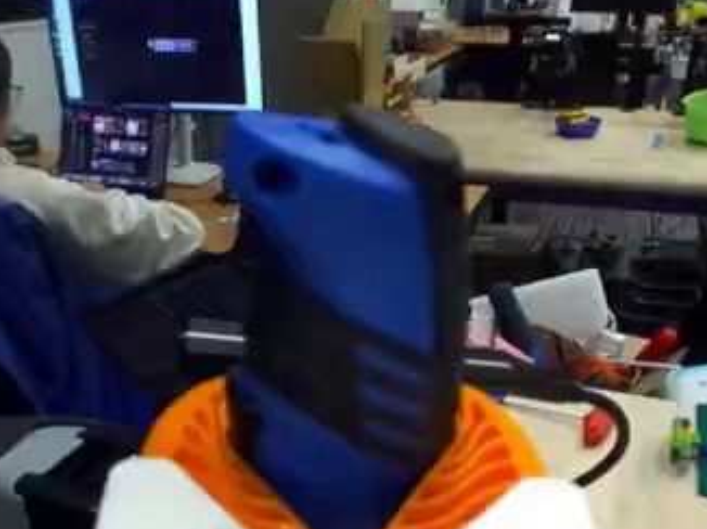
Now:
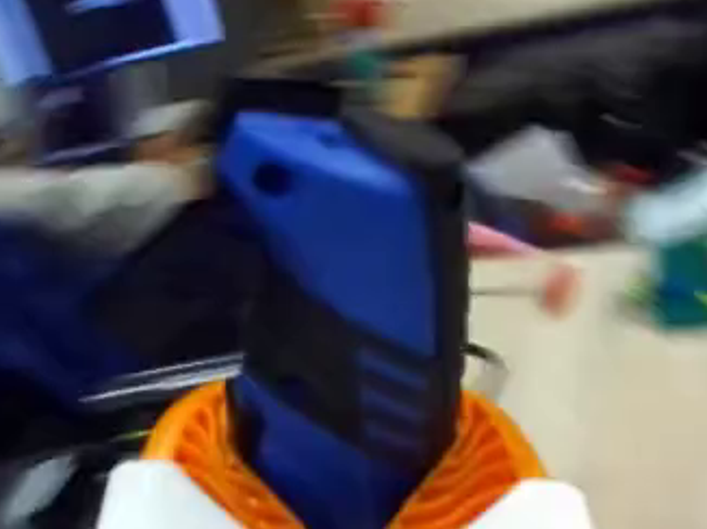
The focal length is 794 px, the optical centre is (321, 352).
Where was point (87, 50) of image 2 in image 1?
[147, 88]
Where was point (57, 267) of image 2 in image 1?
[62, 277]
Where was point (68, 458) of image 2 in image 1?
[72, 431]
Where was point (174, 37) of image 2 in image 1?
[239, 100]
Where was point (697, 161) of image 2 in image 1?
out of view
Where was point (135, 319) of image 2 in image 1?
[135, 343]
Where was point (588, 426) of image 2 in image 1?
out of view
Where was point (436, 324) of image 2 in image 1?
on the gripper
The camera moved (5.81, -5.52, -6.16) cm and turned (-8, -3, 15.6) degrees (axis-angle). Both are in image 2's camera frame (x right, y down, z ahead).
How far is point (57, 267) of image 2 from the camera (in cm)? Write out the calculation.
Match in image 1: (62, 277)
Lens distortion: small
Corrected for the turn = (62, 277) rotated by (8, 3, -15.6) degrees = (77, 234)
Shift in y = 234 − 267 = -33 px
Pixels from centre = 234 − 352 = -118 px
Depth = (focal length × move down − pixels from centre × move ahead) ÷ shift = (794 × (-5.52) − (-118) × (-6.16)) ÷ (-33) = (-4382.88 − 726.88) ÷ (-33) = -5109.76 ÷ (-33) = 154.8 cm
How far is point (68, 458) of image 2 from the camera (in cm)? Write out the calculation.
Match in image 1: (72, 431)
Lens distortion: small
Corrected for the turn = (72, 431) rotated by (8, 3, -15.6) degrees = (133, 378)
Shift in y = 378 − 458 = -80 px
Pixels from centre = 378 − 352 = 26 px
Depth = (focal length × move down − pixels from centre × move ahead) ÷ shift = (794 × (-5.52) − 26 × (-6.16)) ÷ (-80) = (-4382.88 − (-160.16)) ÷ (-80) = -4222.72 ÷ (-80) = 52.8 cm
